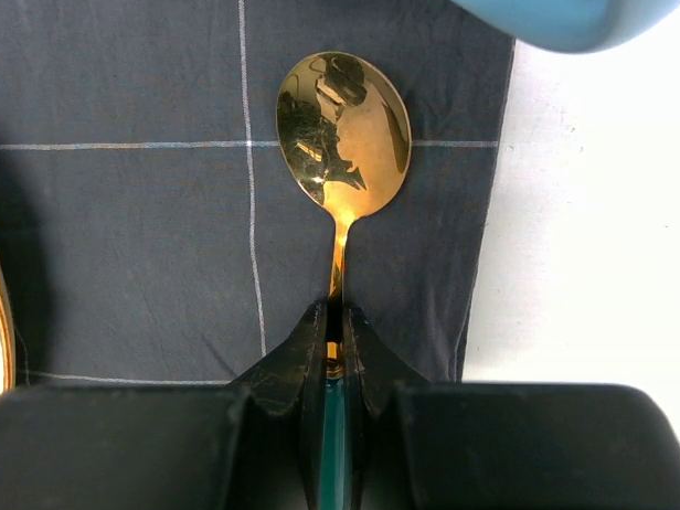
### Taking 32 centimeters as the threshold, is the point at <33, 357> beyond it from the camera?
No.

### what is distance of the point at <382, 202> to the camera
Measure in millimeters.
127 millimeters.

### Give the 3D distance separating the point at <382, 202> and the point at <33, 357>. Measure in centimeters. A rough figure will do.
15 centimeters.

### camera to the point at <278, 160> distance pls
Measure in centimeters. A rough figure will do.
13 centimeters.

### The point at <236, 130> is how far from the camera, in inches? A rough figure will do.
5 inches.

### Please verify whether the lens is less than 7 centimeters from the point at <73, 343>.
No.

